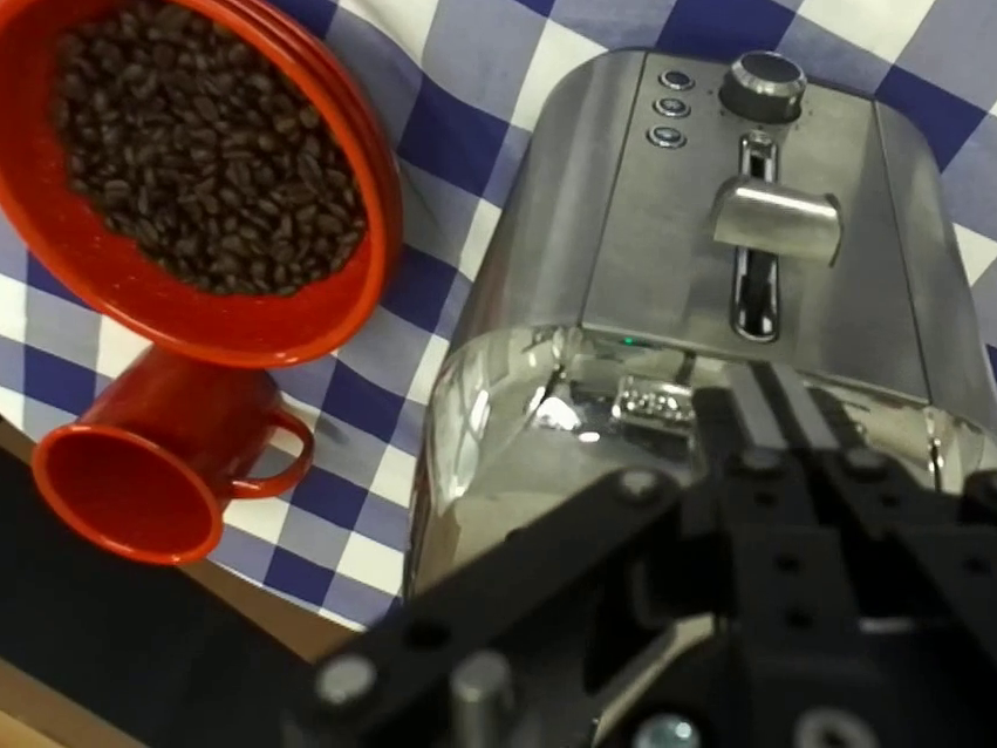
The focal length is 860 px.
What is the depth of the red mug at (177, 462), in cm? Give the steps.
True span ~ 8.1 cm
Endpoints: (111, 383), (222, 515)
Span in the image = sqrt((222 - 111)**2 + (515 - 383)**2) = 172 px
Depth = focal length * true span / span in the image = 860 * 8.1 / 172 = 40.5 cm
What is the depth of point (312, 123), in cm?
32.7
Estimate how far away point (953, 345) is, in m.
0.208
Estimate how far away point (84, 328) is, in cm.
45.6
